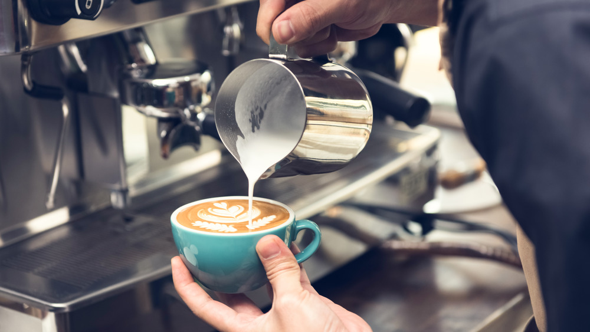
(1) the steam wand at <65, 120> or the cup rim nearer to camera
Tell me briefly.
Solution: The cup rim.
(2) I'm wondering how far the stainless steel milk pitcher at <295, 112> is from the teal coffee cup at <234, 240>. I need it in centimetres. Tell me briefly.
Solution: 11.8 cm
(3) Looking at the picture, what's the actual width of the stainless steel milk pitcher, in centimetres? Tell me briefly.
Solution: Around 9.4 cm across.
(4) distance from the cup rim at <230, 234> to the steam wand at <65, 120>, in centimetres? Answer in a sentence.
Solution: My estimate is 28.1 cm.
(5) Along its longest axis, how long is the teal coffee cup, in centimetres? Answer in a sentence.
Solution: I'd put the teal coffee cup at 11.4 cm.
